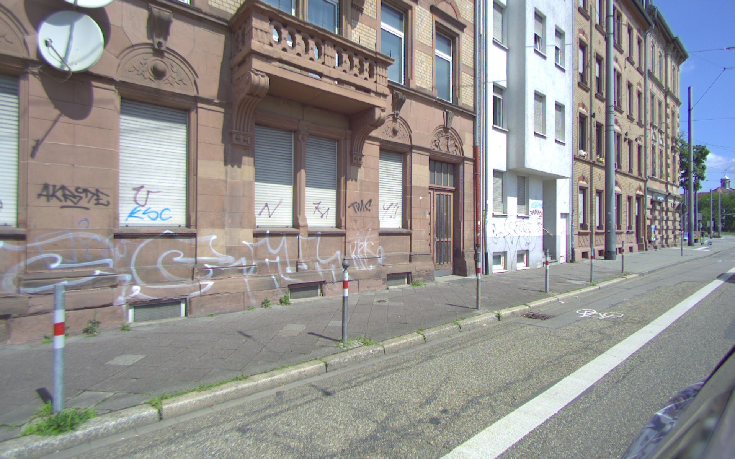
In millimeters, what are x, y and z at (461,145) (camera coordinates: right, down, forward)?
(2958, -2298, 11333)

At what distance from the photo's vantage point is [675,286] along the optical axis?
10.2m

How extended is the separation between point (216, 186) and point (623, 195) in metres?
22.9

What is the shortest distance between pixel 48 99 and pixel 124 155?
1.10 meters

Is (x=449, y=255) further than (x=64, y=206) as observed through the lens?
Yes

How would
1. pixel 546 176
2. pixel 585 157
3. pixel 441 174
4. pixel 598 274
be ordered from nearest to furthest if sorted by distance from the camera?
pixel 441 174 < pixel 598 274 < pixel 546 176 < pixel 585 157

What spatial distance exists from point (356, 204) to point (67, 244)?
521cm

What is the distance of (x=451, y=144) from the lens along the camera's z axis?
11.0m

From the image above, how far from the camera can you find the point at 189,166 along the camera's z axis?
20.9 ft

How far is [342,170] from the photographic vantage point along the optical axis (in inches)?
332

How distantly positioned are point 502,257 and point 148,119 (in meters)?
11.1

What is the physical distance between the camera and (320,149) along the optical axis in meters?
8.25

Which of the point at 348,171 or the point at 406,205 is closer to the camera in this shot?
the point at 348,171

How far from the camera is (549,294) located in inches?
342

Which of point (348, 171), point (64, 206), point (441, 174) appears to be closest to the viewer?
point (64, 206)

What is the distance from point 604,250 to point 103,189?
21.4m

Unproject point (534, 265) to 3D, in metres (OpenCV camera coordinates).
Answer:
(6.41, 1.44, 14.19)

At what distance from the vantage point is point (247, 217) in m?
6.87

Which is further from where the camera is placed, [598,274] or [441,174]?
[598,274]

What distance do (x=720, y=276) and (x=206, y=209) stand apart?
612 inches

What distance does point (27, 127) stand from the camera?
195 inches

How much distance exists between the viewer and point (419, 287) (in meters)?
9.06

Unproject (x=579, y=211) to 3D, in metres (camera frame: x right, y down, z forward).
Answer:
(9.83, -0.58, 17.21)
